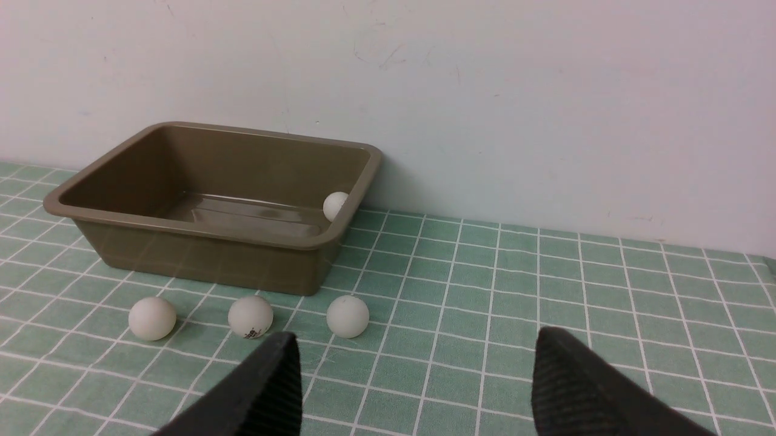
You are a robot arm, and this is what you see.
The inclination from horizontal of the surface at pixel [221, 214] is 0 degrees.
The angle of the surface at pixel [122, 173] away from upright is 12 degrees.
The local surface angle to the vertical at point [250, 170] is 5 degrees.
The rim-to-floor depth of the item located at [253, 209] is 90 millimeters.
